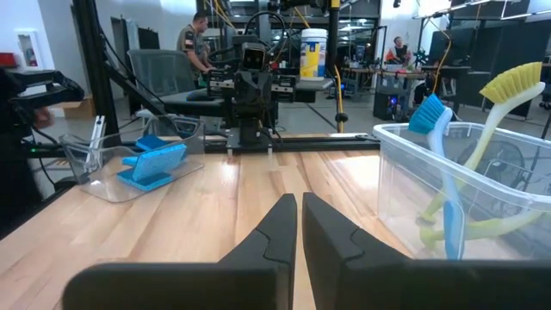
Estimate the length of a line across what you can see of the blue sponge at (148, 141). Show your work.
True size ≈ 5.7 cm
Edge pixels: (136, 146), (160, 138)
Size in the image = √((160 − 136)² + (146 − 138)²) = 25 px
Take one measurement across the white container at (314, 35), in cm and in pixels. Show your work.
True size ≈ 10.3 cm
Edge pixels: (300, 54), (324, 55)
Size in the image = √((324 − 300)² + (55 − 54)²) = 24 px
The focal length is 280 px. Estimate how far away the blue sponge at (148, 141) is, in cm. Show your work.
Distance = focal length × true size / size in the image = 280 × 5.7 / 25 = 63.8 cm
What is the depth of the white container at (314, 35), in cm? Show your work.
Distance = focal length × true size / size in the image = 280 × 10.3 / 24 = 120.2 cm
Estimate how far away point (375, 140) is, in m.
0.812
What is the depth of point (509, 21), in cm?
413.7
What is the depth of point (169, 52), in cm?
197.5
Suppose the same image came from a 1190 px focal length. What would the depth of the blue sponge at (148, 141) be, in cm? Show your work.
Distance = focal length × true size / size in the image = 1190 × 5.7 / 25 = 271.3 cm
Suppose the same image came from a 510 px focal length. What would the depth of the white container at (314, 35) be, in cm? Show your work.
Distance = focal length × true size / size in the image = 510 × 10.3 / 24 = 218.9 cm
